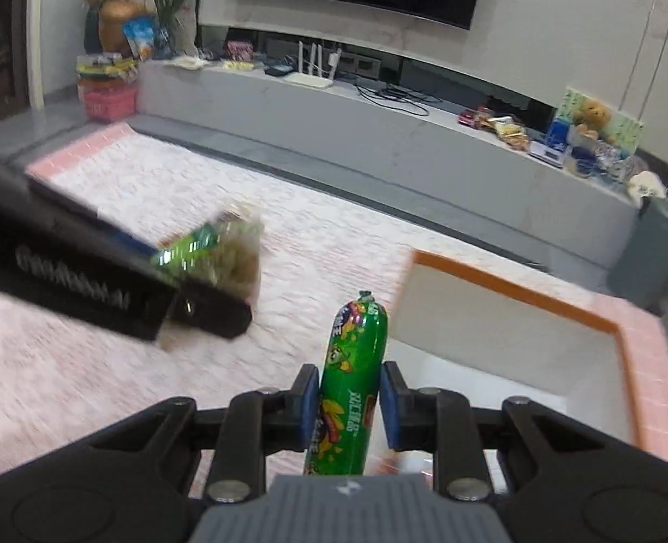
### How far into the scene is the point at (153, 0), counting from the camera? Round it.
179 centimeters.

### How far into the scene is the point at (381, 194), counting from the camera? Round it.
159 centimeters.

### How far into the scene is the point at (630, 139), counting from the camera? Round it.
131 centimeters.

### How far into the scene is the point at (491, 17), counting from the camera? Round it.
133 centimeters.

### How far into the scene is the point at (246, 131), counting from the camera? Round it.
179 centimeters.

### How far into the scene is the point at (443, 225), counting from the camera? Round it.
148 centimeters.

